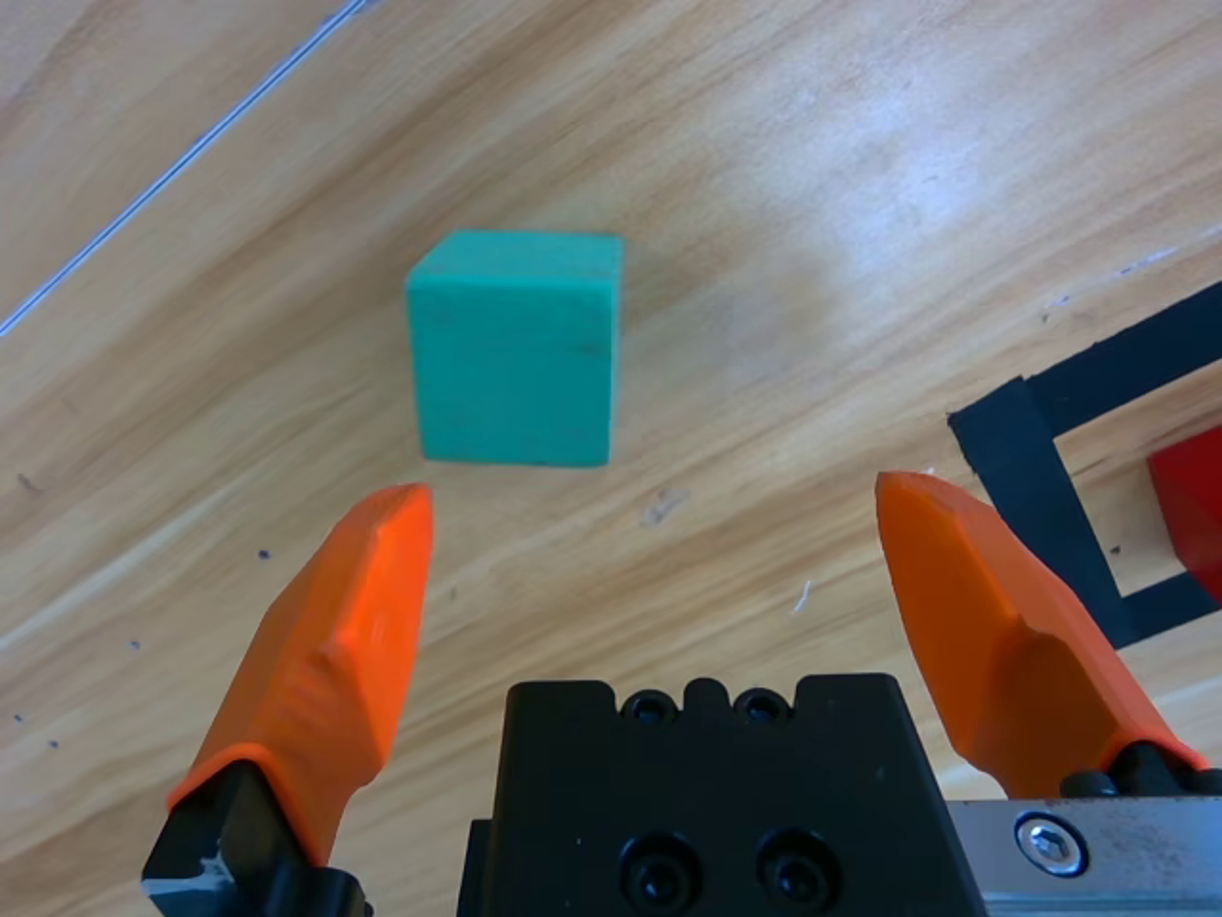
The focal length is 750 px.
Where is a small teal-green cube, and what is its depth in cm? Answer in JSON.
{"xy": [510, 310], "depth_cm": 14.3}
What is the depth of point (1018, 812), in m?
0.068
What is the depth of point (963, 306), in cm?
17.8
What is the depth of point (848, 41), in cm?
15.2
